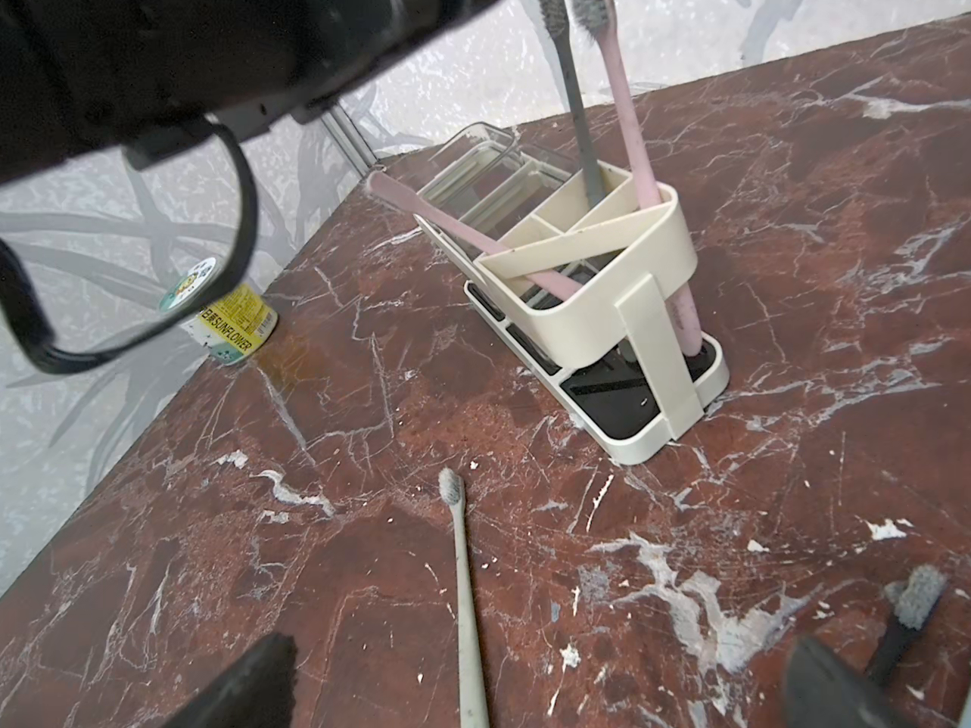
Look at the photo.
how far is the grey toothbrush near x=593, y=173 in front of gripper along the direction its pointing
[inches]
8.0
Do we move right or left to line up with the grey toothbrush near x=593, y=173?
right
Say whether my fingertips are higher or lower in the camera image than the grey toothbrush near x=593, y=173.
lower
